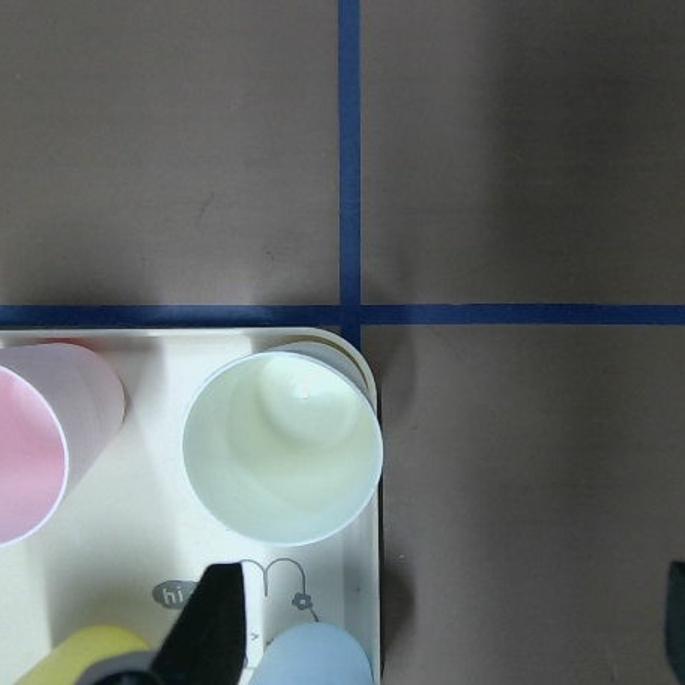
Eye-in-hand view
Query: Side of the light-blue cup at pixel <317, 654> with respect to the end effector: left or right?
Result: Left
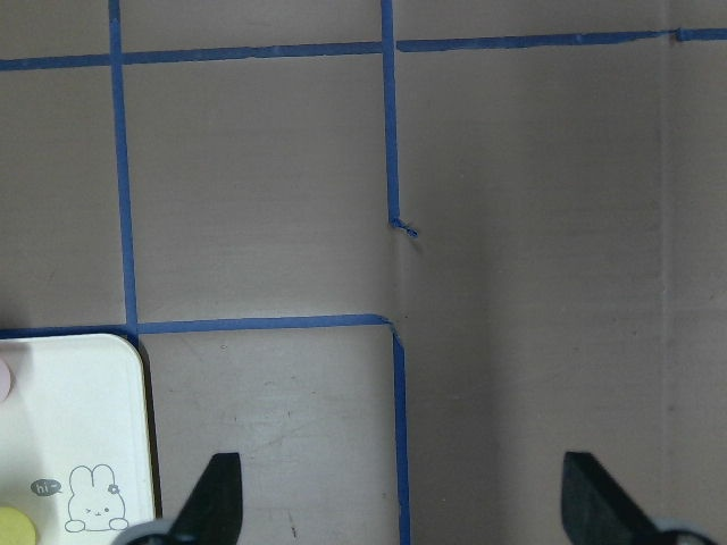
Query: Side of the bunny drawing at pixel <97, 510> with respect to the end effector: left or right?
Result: Left
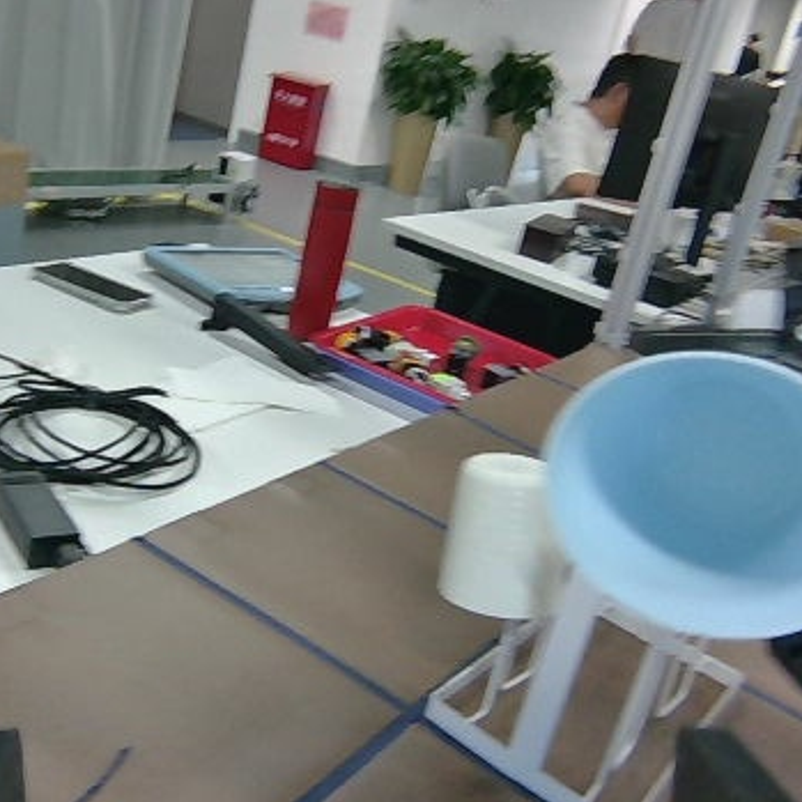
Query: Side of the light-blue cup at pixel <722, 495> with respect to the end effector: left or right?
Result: Right
